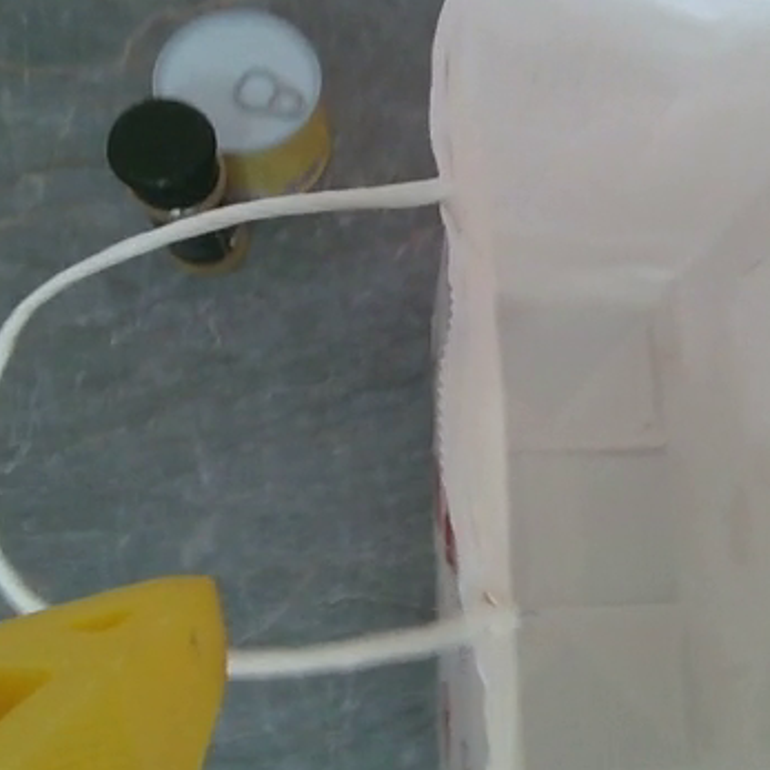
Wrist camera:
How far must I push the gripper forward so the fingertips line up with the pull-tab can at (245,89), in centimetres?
32.8
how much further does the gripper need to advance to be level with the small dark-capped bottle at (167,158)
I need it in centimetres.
25.5
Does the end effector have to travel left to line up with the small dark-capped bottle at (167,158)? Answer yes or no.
Yes
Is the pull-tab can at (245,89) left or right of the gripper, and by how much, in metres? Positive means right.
-0.126
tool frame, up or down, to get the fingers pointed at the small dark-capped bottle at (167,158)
down
